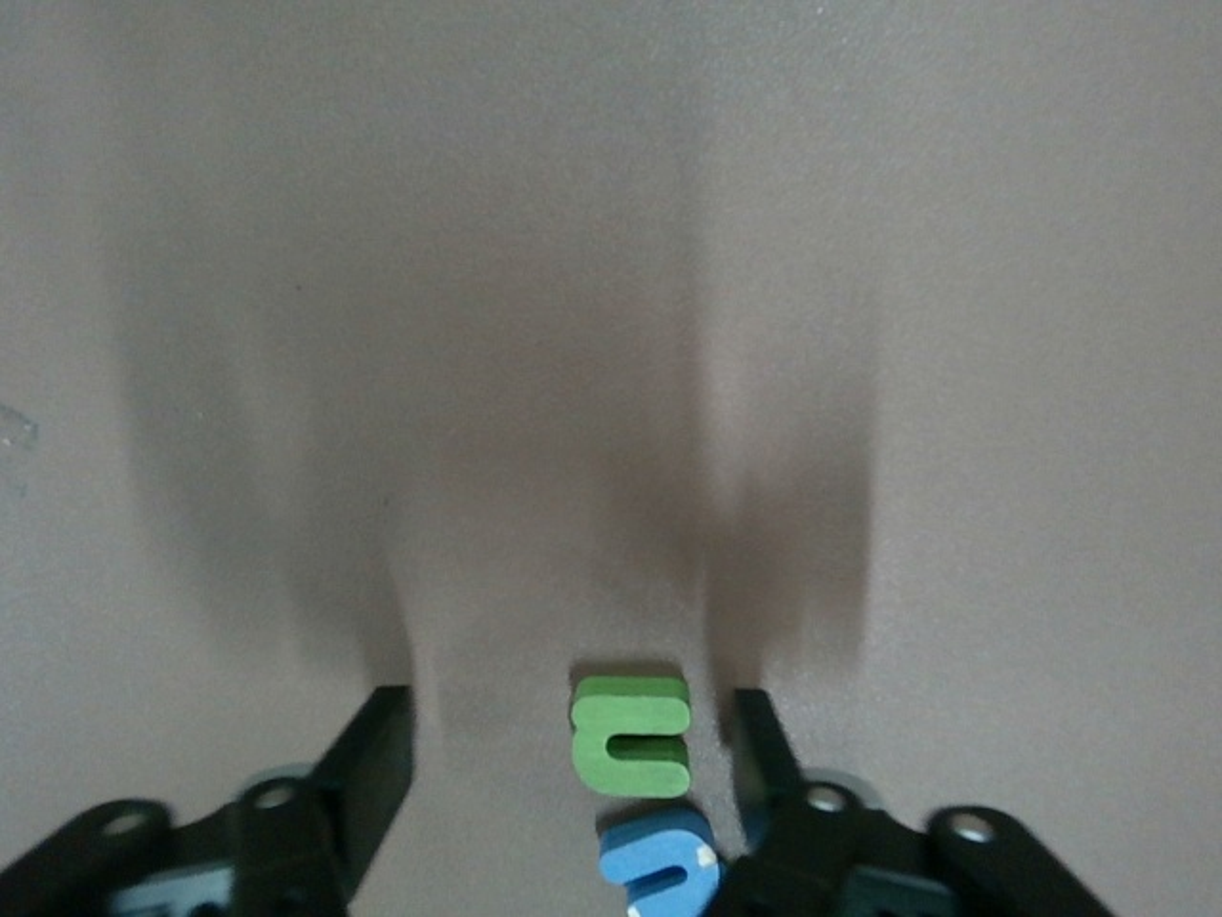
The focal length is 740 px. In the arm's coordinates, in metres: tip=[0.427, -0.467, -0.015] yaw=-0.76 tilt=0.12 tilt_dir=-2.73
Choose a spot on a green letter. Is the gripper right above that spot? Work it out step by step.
Green letter: pixel (631, 732)
Going straight down, the gripper lands at: (570, 746)
Gap right in the image ≈ 0.014 m
Gap up in the image ≈ 0.010 m
Image right, in the arm's axes = (cos(yaw), sin(yaw)) = (cos(-0.76), sin(-0.76)) = (0.725, -0.689)
Image up, in the arm's axes = (-sin(yaw), cos(yaw)) = (0.689, 0.725)
Move = gap right · image right + gap up · image up = 0.014 · (0.725, -0.689) + 0.010 · (0.689, 0.725) = (0.017, -0.002) m
Goal = tip + move = (0.427, -0.467) + (0.017, -0.002) = (0.444, -0.469) m
Length of the move = √(0.017² + (-0.002)²) = 0.017 m
Lined up (within 0.02 m)? 0.017 < 0.02, so yes
